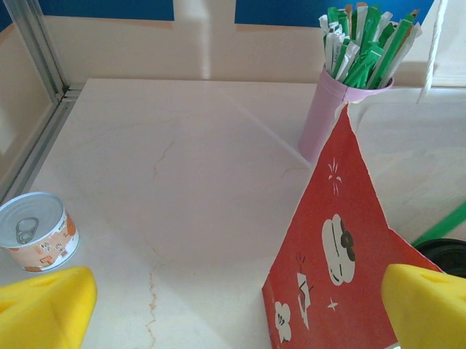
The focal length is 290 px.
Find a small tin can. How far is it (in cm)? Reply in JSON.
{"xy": [39, 235], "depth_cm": 30.7}
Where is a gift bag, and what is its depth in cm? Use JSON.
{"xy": [322, 299], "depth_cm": 17.5}
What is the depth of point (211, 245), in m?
0.380
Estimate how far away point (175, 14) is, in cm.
57.2
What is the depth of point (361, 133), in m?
0.183
